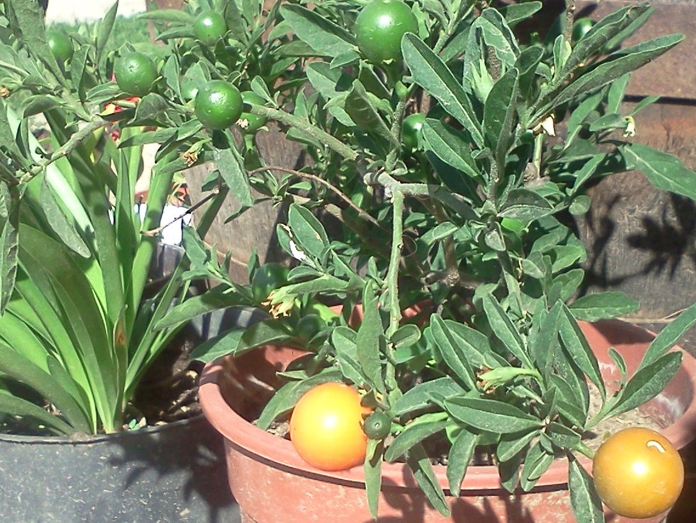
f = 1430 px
<question>Can I get the width of the ripe orange fruit at column 638, row 473?</question>
<answer>~1.9 cm</answer>
<question>hey which is further back, the ripe orange fruit at column 638, row 473 or the black plastic pot at column 95, row 511</question>
<answer>the black plastic pot</answer>
